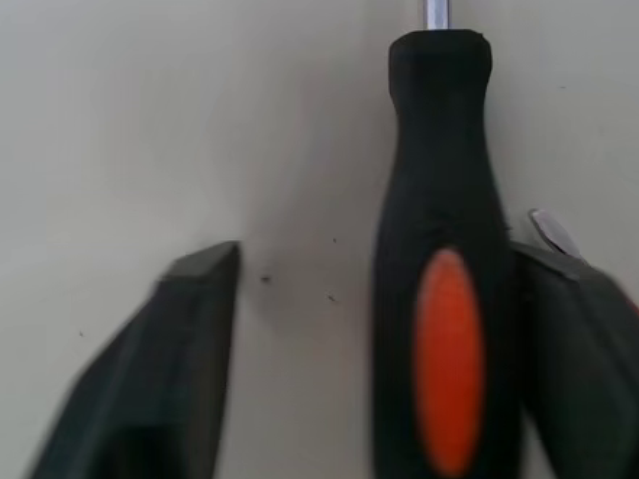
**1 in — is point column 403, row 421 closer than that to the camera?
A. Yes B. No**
B

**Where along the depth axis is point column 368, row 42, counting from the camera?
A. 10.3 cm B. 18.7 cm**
A

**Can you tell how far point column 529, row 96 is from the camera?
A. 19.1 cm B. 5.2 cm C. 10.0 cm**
C

